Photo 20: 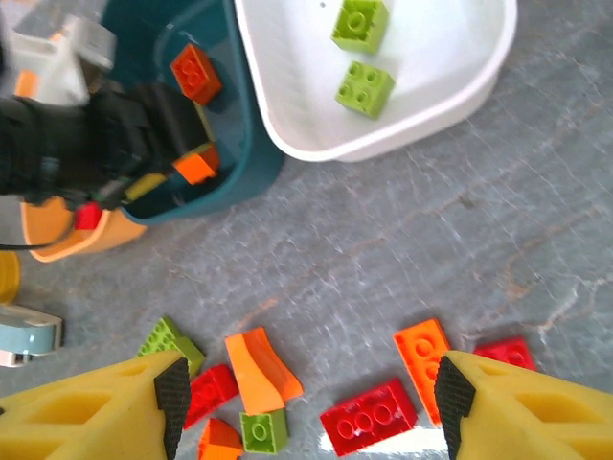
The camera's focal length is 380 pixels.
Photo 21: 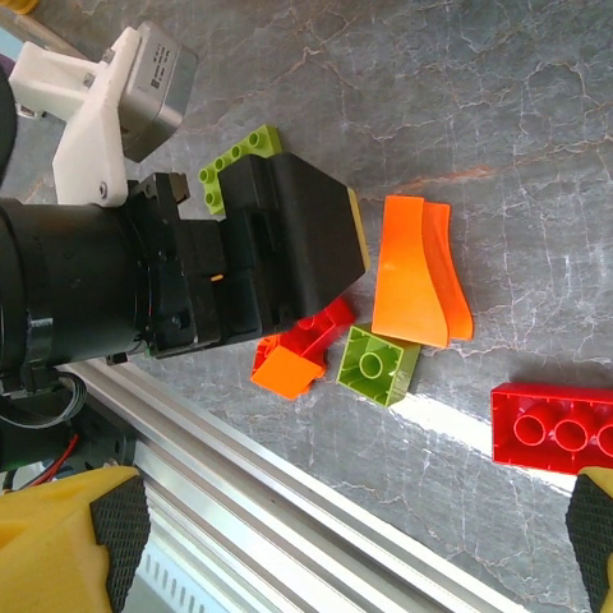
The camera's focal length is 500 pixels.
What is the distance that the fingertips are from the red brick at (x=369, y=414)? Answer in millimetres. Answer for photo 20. 198 millimetres
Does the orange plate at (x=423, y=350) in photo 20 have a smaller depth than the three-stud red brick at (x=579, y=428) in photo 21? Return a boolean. false
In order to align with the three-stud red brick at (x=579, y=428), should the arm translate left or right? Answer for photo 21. right
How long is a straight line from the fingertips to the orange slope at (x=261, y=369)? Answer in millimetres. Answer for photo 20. 222 millimetres
